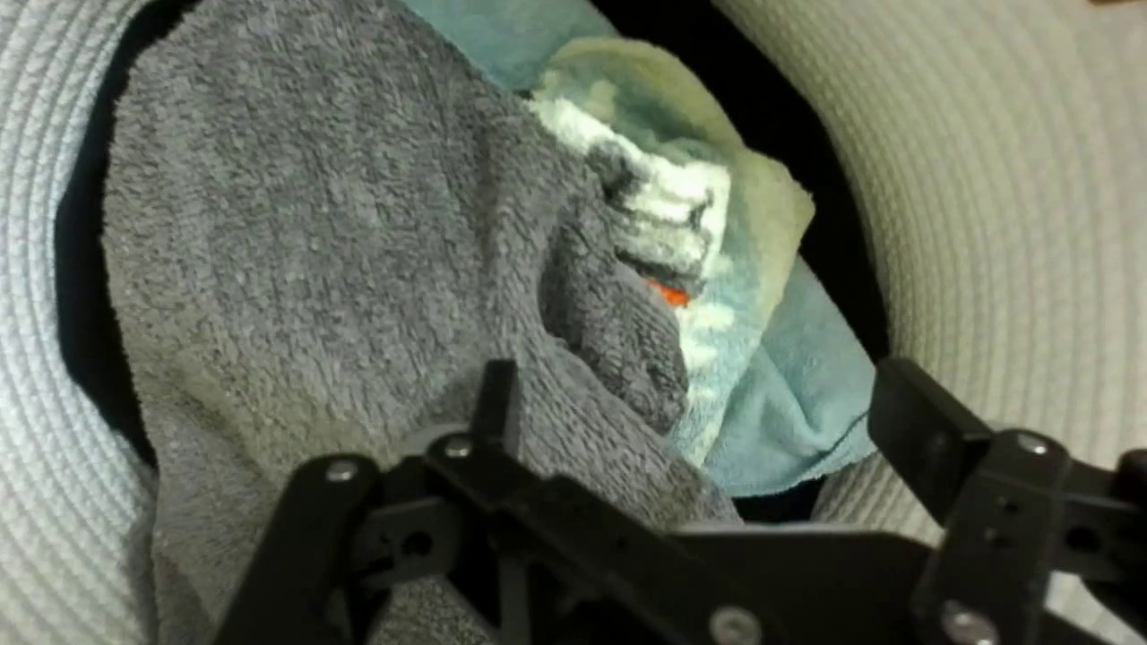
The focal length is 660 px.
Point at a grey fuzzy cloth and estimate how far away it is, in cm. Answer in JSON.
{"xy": [356, 238], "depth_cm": 18.0}
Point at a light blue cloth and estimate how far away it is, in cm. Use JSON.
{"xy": [794, 428], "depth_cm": 28.0}
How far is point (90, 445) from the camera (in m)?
0.280
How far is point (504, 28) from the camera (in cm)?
25.2
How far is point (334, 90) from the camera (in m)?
0.186
